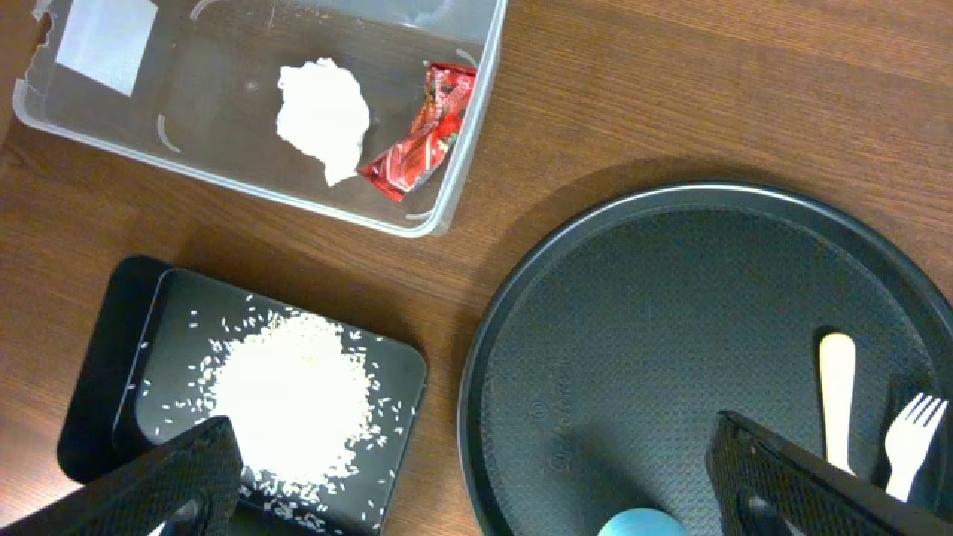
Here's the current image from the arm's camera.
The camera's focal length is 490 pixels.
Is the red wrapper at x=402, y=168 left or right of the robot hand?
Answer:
Left
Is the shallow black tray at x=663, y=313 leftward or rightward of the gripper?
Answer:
Right
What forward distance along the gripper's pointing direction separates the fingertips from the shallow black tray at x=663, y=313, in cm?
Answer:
24.9 centimetres
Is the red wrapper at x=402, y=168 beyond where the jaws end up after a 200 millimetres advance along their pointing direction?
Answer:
Yes
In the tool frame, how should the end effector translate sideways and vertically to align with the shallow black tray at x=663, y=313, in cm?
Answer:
Right by 14.2 centimetres, down by 12.2 centimetres
